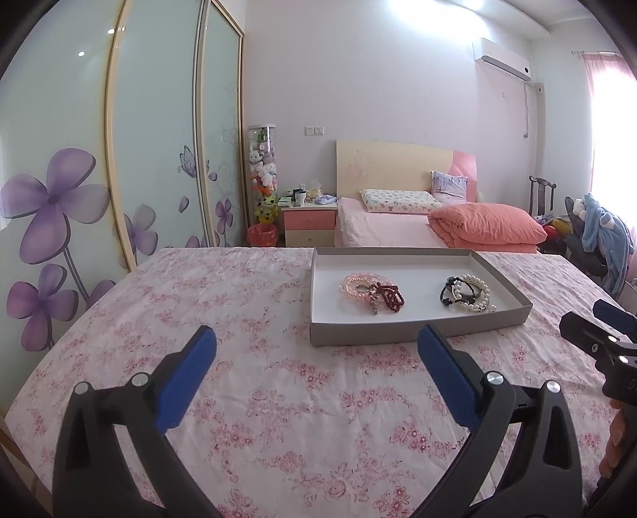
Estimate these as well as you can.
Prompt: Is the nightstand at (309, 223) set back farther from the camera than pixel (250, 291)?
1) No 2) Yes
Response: 2

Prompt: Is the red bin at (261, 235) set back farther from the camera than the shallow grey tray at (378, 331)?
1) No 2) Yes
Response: 2

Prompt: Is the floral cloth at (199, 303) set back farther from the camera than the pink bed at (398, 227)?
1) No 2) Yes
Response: 1

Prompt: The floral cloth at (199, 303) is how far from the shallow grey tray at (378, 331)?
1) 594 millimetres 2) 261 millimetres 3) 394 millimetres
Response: 2

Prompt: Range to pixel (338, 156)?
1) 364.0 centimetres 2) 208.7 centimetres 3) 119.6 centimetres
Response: 2

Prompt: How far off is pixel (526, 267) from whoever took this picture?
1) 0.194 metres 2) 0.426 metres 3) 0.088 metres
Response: 2

